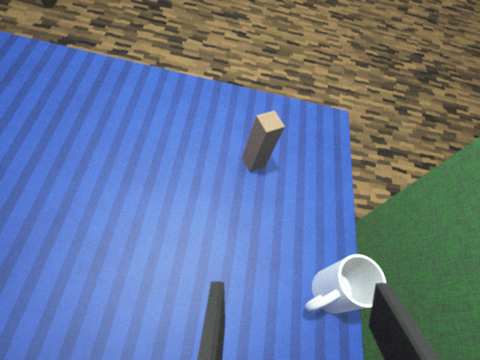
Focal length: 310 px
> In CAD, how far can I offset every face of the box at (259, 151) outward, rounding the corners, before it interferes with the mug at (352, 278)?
20.0 cm
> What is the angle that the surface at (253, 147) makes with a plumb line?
0 degrees
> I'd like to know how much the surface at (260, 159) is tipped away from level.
90 degrees
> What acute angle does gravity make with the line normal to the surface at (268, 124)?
0 degrees
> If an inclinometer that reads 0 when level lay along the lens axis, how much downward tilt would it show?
60 degrees
